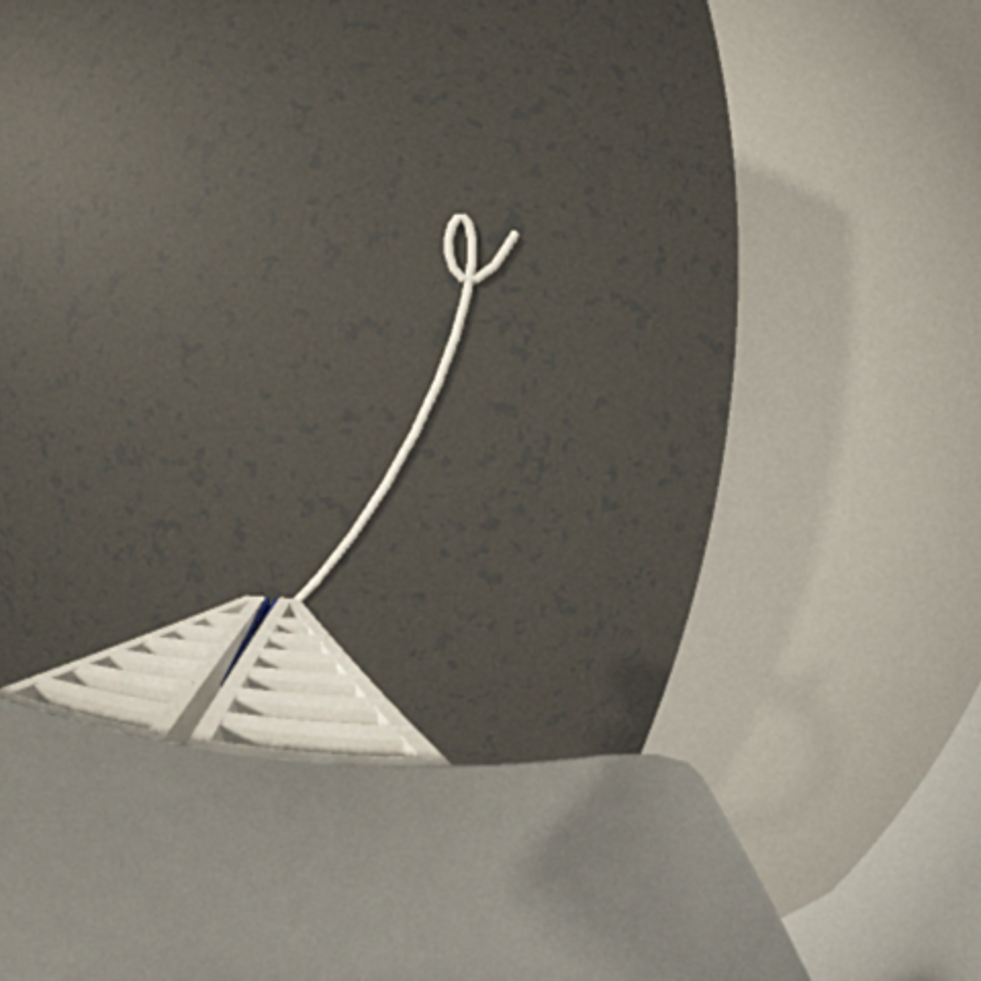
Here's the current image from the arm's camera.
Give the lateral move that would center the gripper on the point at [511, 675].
Right: 7.9 cm
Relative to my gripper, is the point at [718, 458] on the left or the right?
Right
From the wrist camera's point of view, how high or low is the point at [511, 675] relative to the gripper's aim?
Down: 10.3 cm
